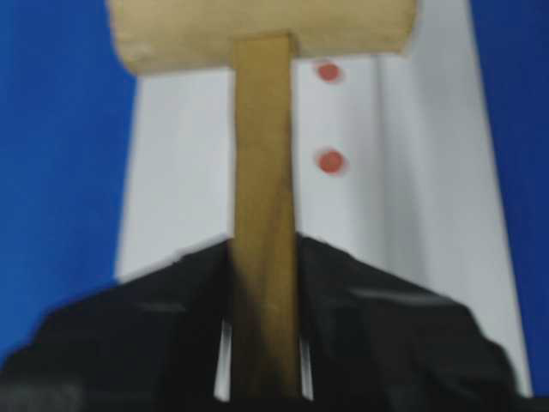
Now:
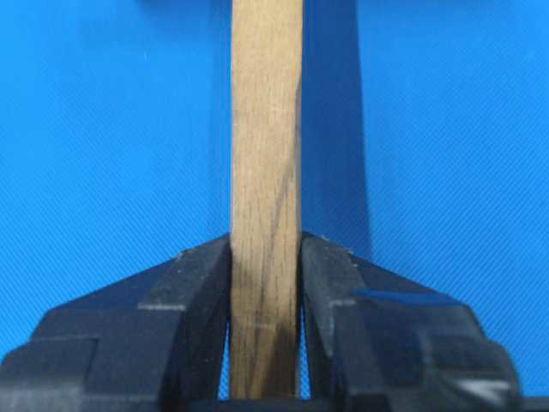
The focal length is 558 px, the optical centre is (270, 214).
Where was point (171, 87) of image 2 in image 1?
out of view
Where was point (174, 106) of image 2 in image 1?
out of view
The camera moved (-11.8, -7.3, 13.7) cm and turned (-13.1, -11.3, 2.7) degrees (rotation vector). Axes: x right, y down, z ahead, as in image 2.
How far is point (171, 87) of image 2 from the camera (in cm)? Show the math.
In image 1: out of view, so can't triangulate
Depth by eye ~ 20.7 cm
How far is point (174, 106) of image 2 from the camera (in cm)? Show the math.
In image 1: out of view, so can't triangulate
Depth by eye ~ 20.5 cm
